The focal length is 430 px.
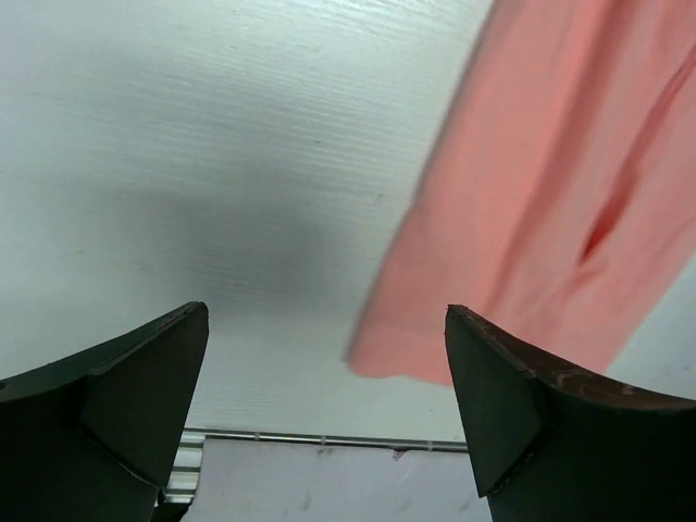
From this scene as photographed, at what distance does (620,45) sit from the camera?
8.77 inches

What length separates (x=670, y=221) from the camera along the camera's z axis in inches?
11.25

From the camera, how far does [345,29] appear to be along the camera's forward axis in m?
0.20

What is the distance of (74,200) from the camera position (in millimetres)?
224

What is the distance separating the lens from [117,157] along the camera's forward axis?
216 mm

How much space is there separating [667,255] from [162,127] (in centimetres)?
33.9

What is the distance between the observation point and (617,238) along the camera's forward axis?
0.941 ft

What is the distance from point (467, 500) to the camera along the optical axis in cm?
41.5

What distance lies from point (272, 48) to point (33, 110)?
11.7 centimetres

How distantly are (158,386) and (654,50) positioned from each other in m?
0.29

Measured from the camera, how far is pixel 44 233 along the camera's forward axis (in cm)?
23.0

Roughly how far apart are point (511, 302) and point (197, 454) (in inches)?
10.44

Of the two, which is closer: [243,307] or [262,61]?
[262,61]

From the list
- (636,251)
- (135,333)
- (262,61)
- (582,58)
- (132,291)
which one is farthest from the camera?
(636,251)

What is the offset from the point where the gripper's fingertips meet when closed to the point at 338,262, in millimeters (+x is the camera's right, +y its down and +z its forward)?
(5, -18, 115)

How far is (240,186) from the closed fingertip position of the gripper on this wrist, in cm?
11.3

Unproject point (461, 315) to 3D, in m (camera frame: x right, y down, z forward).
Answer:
(0.037, 0.015, 0.130)

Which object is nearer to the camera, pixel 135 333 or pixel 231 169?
pixel 135 333

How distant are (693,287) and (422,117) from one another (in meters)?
0.26

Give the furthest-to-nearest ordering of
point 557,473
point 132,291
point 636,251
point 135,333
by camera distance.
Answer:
point 636,251 → point 132,291 → point 135,333 → point 557,473

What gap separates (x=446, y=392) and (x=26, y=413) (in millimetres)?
307

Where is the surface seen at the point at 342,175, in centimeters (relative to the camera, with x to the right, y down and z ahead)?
(0.1, -5.0, 23.7)

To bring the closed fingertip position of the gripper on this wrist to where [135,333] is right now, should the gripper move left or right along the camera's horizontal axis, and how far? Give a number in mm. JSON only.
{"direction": "left", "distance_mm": 49}

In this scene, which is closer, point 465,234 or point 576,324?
point 465,234

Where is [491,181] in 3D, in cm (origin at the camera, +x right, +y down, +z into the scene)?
(8.9, -5.0, 25.2)

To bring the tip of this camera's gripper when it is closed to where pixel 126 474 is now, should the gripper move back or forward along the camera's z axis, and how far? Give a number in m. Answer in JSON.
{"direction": "back", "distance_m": 0.054}

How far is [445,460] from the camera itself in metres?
0.38
